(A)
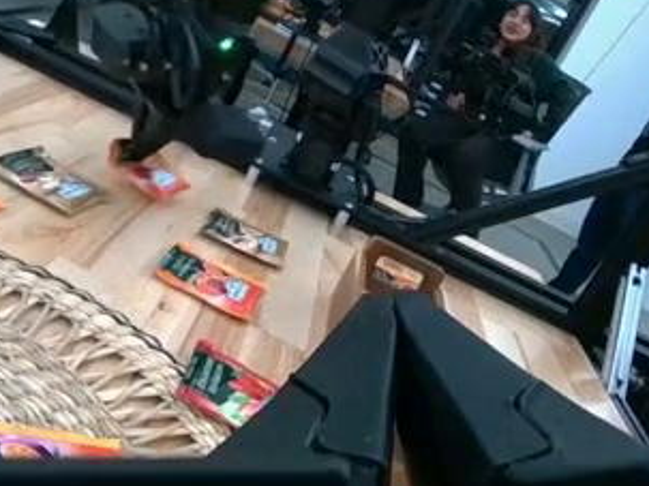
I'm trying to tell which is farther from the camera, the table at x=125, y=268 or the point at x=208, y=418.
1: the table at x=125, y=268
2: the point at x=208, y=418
1
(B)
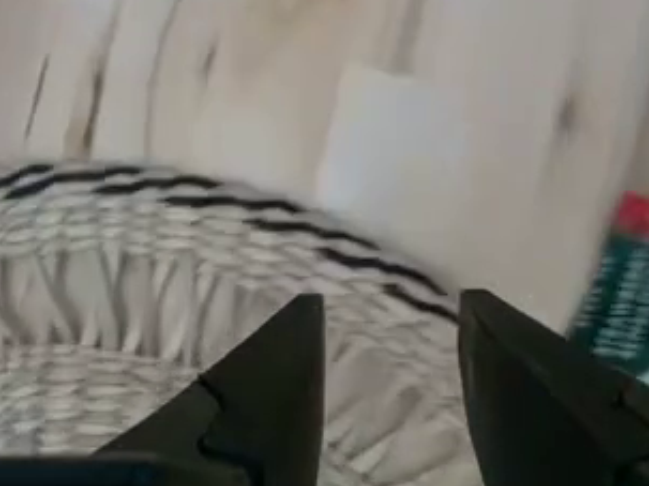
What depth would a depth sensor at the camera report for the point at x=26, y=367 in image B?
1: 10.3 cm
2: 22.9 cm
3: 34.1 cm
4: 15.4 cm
2
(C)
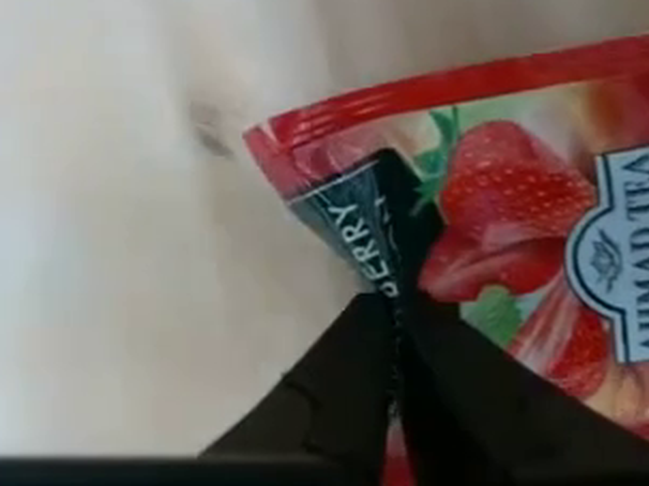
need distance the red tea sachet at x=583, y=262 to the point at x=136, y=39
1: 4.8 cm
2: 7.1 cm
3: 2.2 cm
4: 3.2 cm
2
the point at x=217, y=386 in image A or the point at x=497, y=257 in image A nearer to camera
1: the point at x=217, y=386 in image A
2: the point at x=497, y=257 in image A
1
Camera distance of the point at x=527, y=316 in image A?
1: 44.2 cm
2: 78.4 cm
2
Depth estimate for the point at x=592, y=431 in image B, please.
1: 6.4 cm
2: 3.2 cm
1
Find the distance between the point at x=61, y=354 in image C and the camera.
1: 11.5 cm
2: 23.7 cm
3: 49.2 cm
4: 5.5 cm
1
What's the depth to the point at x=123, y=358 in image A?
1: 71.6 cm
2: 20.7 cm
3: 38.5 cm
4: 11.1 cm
3
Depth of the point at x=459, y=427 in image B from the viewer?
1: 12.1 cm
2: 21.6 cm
2
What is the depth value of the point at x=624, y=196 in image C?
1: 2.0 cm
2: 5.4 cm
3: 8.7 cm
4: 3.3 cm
3
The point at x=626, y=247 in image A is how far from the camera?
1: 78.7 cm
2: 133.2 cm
1
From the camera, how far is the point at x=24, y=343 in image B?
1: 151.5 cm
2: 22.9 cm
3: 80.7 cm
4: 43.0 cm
2
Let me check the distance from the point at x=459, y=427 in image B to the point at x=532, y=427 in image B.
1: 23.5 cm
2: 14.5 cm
2
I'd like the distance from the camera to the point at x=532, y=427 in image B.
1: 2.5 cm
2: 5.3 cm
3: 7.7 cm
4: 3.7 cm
3
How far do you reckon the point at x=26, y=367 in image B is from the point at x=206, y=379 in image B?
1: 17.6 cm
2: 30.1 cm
1
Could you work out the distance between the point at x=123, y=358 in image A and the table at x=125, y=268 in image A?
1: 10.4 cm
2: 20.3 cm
1
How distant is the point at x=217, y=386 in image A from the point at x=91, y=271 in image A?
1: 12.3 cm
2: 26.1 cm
1
